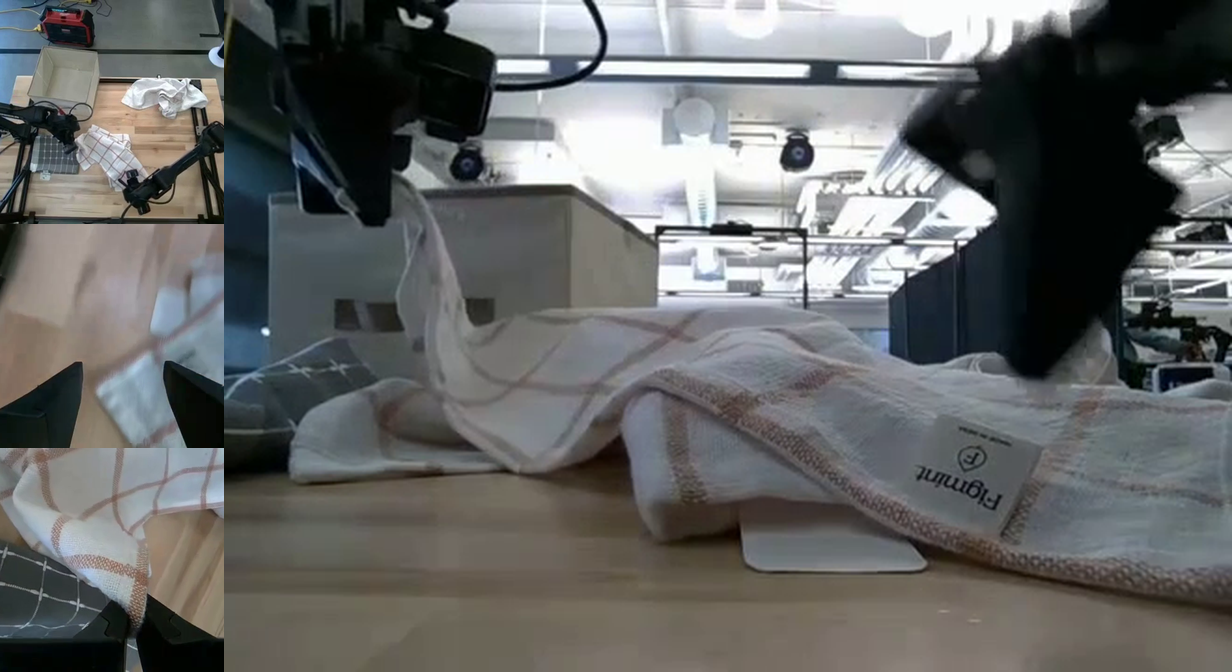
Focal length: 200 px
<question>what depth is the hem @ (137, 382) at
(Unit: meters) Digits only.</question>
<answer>0.141</answer>
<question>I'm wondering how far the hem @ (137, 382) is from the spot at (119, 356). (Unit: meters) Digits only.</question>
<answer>0.022</answer>
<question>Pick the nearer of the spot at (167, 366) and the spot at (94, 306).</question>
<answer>spot at (167, 366)</answer>
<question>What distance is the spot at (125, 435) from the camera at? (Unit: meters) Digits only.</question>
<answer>0.137</answer>
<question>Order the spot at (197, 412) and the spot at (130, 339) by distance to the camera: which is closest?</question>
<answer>spot at (197, 412)</answer>
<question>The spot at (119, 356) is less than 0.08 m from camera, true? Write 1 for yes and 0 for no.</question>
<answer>0</answer>
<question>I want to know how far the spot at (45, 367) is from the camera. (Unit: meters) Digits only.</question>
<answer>0.140</answer>
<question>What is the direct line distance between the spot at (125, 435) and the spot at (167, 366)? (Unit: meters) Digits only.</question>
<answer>0.066</answer>
